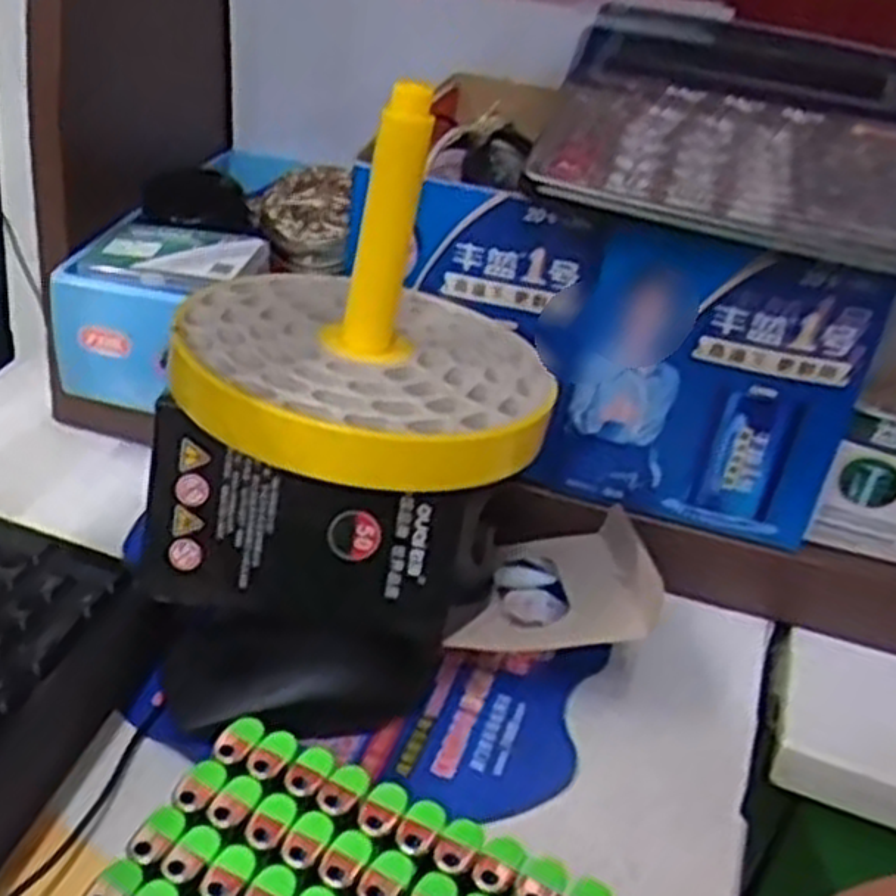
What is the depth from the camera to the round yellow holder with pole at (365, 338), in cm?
45.2
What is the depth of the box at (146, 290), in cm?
63.3
